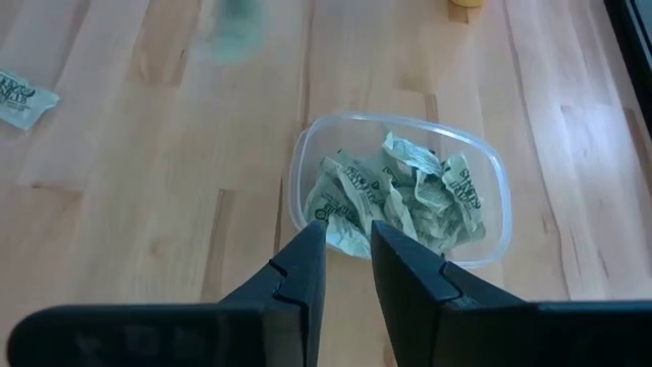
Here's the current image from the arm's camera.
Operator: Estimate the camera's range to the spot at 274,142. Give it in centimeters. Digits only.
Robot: 26.0
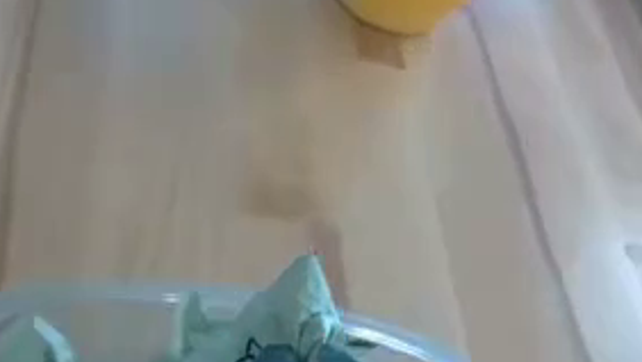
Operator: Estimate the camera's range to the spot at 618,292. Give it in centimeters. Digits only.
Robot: 30.7
